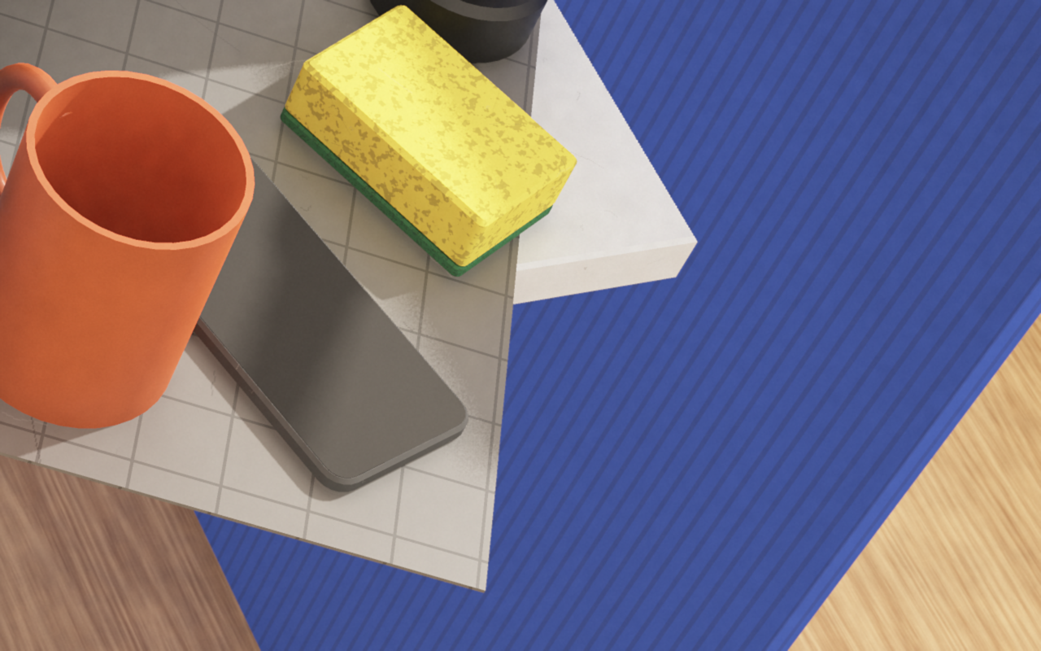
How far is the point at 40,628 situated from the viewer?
2.27m

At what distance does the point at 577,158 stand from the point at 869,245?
31.1 cm

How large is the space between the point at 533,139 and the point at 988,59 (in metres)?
0.32

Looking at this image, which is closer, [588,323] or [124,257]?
[124,257]

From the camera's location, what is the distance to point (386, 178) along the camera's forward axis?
4.399 ft

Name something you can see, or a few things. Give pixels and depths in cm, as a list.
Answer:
- phone (321, 351): 128.1 cm

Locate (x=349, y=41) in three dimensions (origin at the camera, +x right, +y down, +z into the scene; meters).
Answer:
(-0.071, -0.118, 1.358)

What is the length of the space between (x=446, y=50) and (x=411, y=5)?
0.132 ft

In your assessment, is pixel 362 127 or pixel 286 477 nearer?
pixel 286 477

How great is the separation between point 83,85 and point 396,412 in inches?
7.30

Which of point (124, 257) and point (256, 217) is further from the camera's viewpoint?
point (256, 217)

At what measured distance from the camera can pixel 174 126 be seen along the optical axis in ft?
3.98

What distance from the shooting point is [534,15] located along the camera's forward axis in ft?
4.66

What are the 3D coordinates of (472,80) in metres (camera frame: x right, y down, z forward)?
(-0.020, -0.103, 1.370)

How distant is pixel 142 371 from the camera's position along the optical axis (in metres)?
1.21

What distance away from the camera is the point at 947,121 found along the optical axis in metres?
1.62

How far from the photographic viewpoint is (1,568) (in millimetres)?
2290

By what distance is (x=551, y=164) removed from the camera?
1355 millimetres
